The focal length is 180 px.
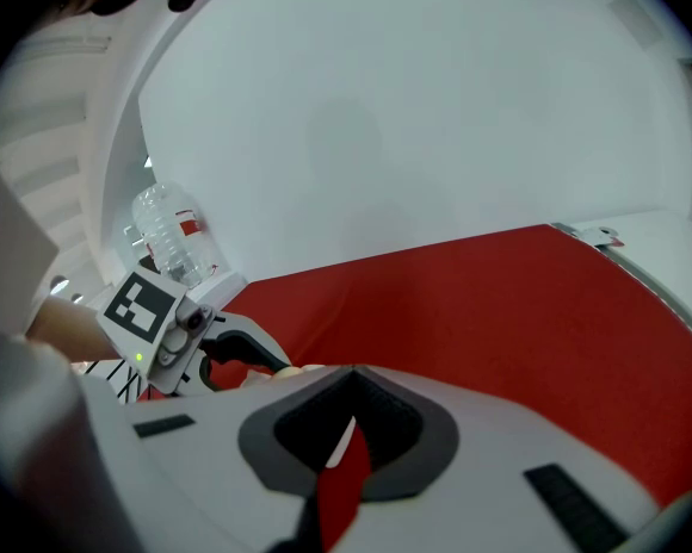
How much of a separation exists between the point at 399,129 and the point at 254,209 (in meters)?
0.525

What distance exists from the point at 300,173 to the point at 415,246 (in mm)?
413

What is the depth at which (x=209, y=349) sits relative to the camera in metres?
0.172

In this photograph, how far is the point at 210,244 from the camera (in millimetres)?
699

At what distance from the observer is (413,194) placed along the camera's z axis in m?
0.452

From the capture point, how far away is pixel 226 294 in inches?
26.26

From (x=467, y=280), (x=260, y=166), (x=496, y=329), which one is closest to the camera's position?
(x=496, y=329)

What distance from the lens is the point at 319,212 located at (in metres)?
0.541

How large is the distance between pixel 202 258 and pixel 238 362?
0.582m

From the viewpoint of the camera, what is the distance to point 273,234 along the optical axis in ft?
2.022

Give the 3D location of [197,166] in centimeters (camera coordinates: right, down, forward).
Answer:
(-60.5, -44.8, 54.4)

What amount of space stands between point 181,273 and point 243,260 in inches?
10.55

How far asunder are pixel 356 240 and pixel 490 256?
0.373 m

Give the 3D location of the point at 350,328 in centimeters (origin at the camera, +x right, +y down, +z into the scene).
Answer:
(0.8, 9.5, 32.1)

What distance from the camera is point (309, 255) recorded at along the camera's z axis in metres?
0.625

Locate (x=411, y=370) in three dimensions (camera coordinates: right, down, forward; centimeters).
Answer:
(8.4, 12.1, 21.0)

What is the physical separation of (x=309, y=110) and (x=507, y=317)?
65.6 cm

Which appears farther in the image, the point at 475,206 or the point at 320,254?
the point at 320,254

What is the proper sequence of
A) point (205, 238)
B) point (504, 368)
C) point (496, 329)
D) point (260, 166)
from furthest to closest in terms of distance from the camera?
point (205, 238) > point (260, 166) > point (496, 329) > point (504, 368)

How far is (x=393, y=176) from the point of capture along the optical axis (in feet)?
1.450

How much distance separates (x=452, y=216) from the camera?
449mm

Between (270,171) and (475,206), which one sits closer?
(475,206)

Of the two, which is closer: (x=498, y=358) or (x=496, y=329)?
(x=498, y=358)
